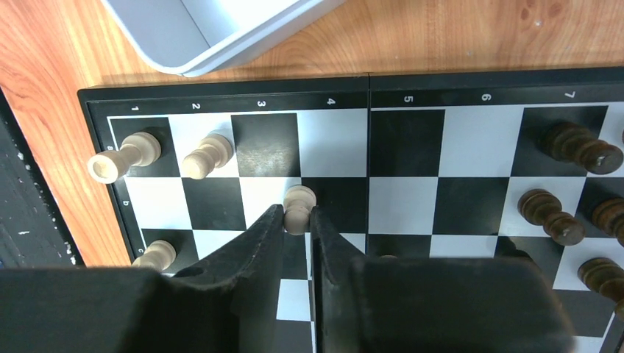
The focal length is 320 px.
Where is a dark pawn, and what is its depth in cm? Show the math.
Location: (538, 204)
Edges: (544, 228), (561, 205)
Span in the image = sqrt((561 - 544)**2 + (228 - 205)**2) = 29 px
Real span ~ 1.2 cm
Distance from the camera = focal length * real span / span in the image = 320 * 1.2 / 29 = 13.2 cm
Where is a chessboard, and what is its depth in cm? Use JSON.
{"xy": [416, 157], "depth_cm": 14.5}
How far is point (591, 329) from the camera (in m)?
0.169
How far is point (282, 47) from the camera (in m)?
0.149
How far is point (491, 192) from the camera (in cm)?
14.6
